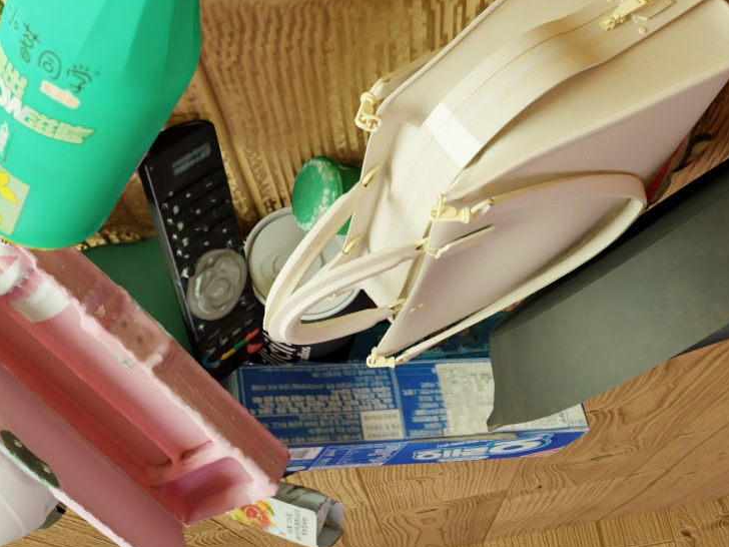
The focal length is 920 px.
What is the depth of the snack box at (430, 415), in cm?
57.1
